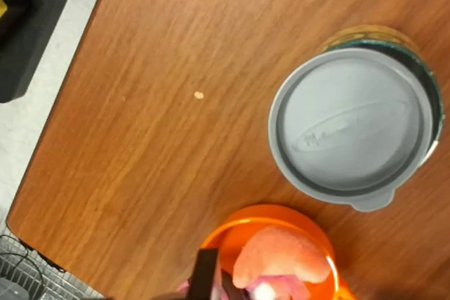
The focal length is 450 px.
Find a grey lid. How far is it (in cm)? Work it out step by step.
Location: (350, 114)
Edges: (305, 192), (394, 60)
Size in the image = √((394 − 305)² + (192 − 60)²) = 159 px
True size ≈ 6.5 cm
Distance from the camera = focal length × true size ÷ size in the image = 450 × 6.5 ÷ 159 = 18.4 cm
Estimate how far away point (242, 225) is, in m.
0.270
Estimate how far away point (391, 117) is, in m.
0.187
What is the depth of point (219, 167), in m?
0.278
